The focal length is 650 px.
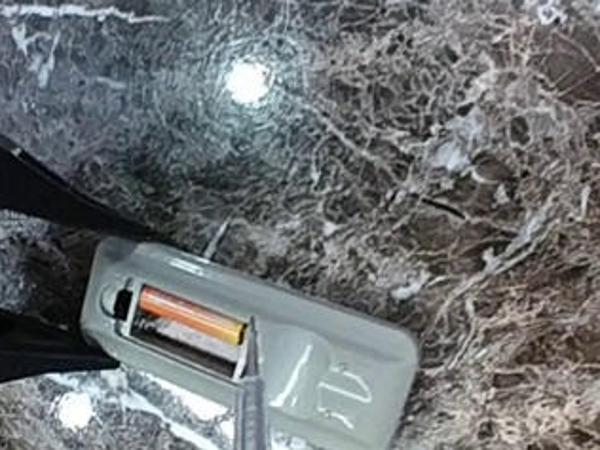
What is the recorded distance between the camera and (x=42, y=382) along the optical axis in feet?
0.91

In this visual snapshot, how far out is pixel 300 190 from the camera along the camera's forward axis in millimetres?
251

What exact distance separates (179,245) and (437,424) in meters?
0.12

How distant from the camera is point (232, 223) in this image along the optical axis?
10.16 inches

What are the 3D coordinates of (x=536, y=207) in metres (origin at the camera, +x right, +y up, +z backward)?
(0.085, 0.006, -0.225)

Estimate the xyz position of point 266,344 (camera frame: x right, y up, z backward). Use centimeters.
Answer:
(-1.2, -4.2, -22.8)

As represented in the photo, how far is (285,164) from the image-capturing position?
0.25 metres

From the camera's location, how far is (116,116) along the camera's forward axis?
0.28 m

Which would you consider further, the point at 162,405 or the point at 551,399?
the point at 162,405

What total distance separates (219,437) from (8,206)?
0.12 metres

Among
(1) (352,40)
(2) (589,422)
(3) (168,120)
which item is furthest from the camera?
(3) (168,120)

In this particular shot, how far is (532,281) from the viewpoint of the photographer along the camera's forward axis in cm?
22.2

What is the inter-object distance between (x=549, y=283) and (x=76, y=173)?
0.20 m

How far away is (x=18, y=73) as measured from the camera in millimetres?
301

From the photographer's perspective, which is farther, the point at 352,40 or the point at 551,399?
the point at 352,40

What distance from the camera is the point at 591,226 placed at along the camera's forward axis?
0.716ft

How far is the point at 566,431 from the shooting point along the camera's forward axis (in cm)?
21.3

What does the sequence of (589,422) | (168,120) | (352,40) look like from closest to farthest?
1. (589,422)
2. (352,40)
3. (168,120)

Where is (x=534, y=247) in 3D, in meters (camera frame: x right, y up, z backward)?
(0.084, -0.008, -0.224)

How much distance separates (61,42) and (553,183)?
231 millimetres

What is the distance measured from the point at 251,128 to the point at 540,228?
4.67 inches
